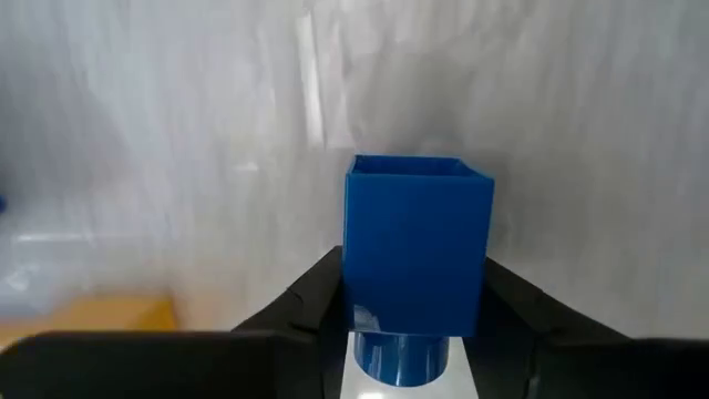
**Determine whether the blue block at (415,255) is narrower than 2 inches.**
Yep.

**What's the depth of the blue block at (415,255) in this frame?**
3.0 inches.

